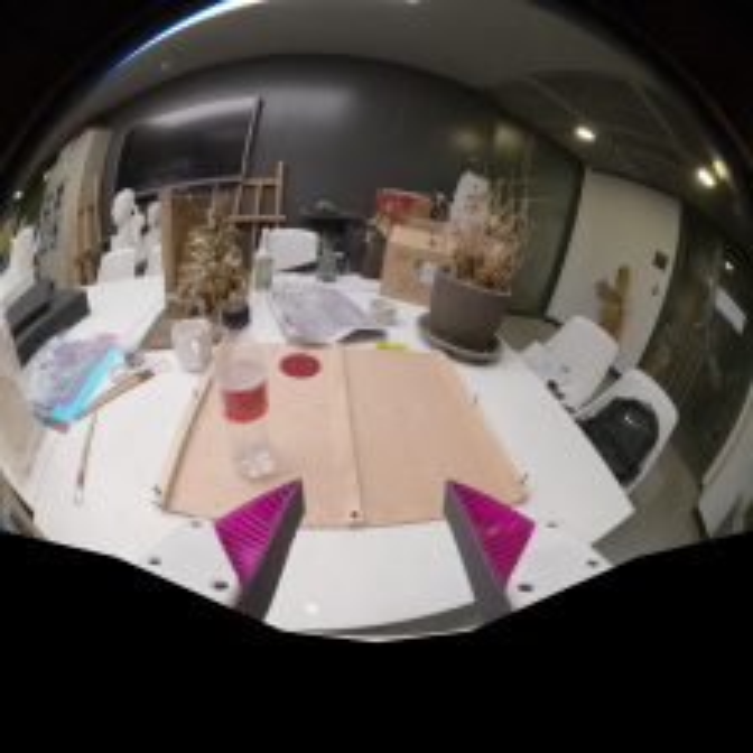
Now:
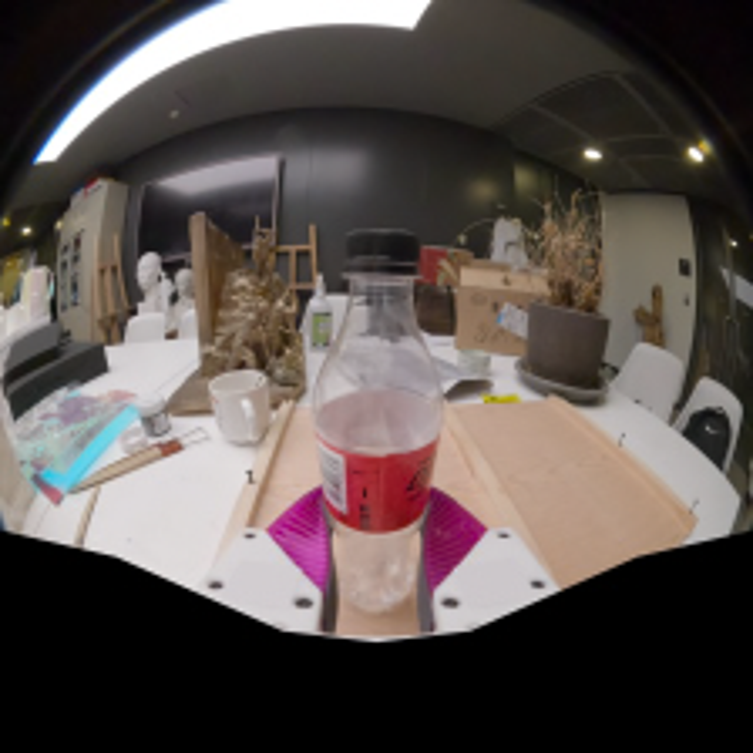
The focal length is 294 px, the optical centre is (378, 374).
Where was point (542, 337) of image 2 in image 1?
[439, 301]
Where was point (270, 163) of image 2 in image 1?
[249, 102]
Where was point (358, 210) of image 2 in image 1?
[328, 147]
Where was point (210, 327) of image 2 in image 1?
[173, 278]
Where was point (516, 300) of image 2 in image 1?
[438, 261]
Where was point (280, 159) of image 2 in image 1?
[259, 99]
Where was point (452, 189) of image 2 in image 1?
[426, 137]
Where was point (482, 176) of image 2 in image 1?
[464, 128]
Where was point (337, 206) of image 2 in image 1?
[309, 143]
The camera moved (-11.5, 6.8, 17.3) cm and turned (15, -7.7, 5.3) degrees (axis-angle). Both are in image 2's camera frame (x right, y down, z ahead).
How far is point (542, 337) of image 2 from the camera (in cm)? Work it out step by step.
Match in image 1: (439, 301)
Lens distortion: too large to triangulate
Depth by eye ≈ 58.2 cm
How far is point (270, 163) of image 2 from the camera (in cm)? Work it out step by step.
Match in image 1: (249, 102)
Lens distortion: too large to triangulate
Depth by eye ≈ 187.7 cm
